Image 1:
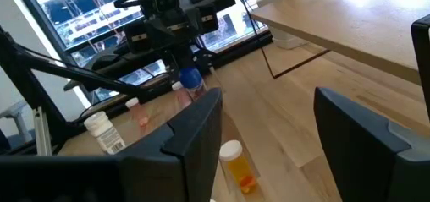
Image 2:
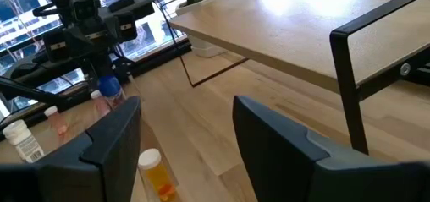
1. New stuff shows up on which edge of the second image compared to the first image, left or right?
right
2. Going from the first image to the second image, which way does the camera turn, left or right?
right
